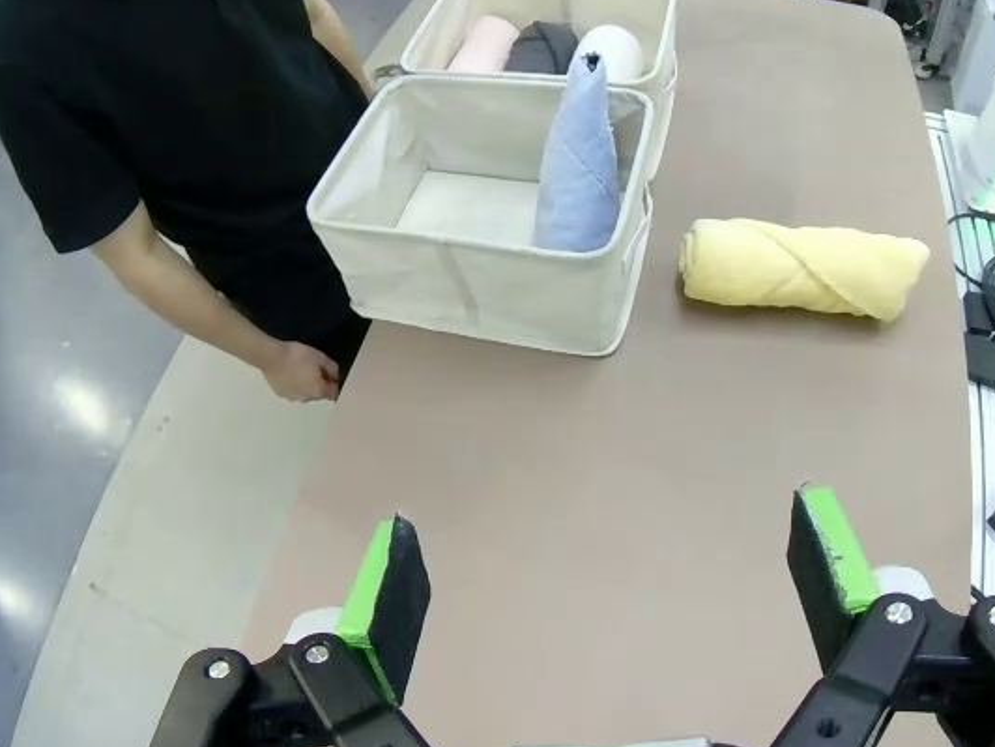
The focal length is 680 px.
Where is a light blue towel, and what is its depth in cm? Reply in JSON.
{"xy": [580, 165], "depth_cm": 58.4}
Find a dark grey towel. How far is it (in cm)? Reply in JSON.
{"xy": [543, 49], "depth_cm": 78.6}
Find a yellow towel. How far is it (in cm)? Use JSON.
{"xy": [734, 263], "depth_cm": 59.1}
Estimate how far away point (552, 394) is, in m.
0.608
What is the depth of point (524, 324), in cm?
61.5
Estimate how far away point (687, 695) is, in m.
0.453
